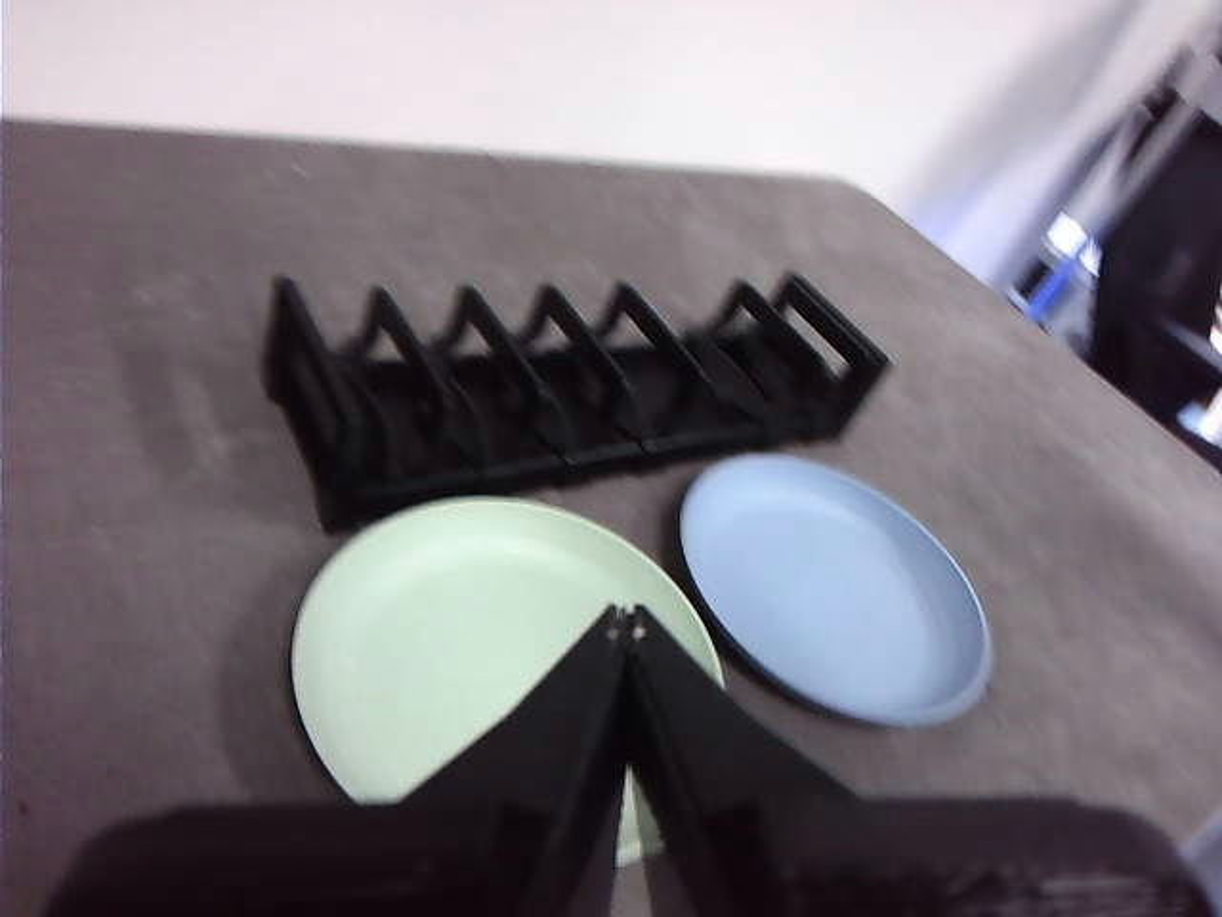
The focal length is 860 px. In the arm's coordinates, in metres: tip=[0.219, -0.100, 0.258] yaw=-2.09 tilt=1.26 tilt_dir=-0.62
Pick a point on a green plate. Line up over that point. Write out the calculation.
Green plate: at (493, 652)
Going straight down, the gripper lands: below the picture
Error right in the picture ~ 0.012 m
Error up in the picture ~ 0.187 m
Picture right, in the arm's axes = (cos(yaw), sin(yaw)) = (cos(-2.09), sin(-2.09)) = (-0.496, -0.868)
Picture up, in the arm's axes = (-sin(yaw), cos(yaw)) = (0.868, -0.496)
Move = error right * picture right + error up * picture up = 0.012 * (-0.496, -0.868) + 0.187 * (0.868, -0.496) = (0.156, -0.103) m
New position = tip + move = (0.219, -0.100) + (0.156, -0.103) = (0.375, -0.203) m
Length of the move = sqrt(0.156**2 + (-0.103)**2) = 0.187 m
Lined up before moving (within 0.02 m)? 0.187 >= 0.02, so no
